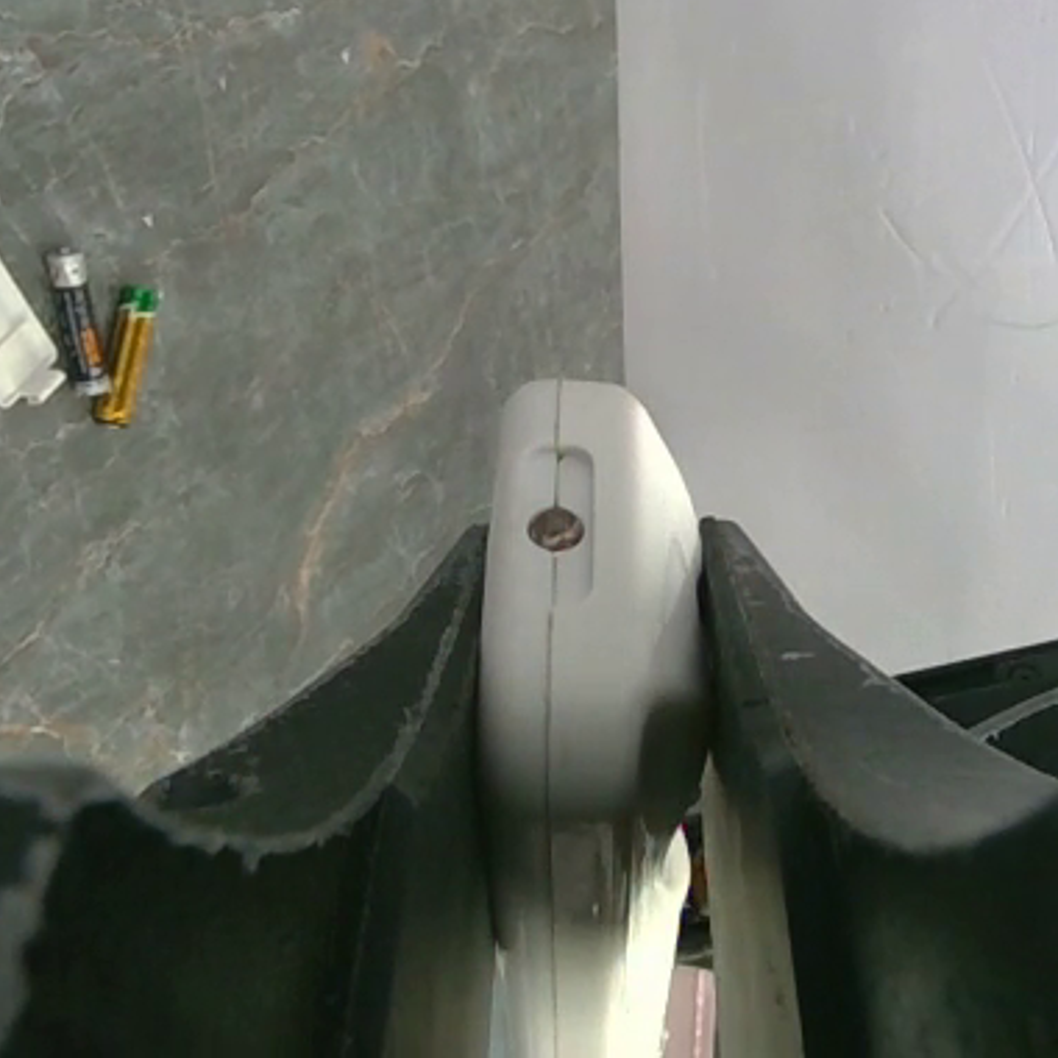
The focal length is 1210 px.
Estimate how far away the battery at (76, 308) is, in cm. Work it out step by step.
True size: about 4.2 cm
Edges: (67, 252), (90, 395)
Size in pixels = sqrt((90 - 67)^2 + (395 - 252)^2) = 145 px
Distance from the camera = focal length * true size / size in pixels = 1210 * 4.2 / 145 = 35.0 cm
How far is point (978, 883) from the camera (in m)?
0.04
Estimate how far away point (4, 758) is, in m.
0.34
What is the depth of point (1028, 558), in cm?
73.9
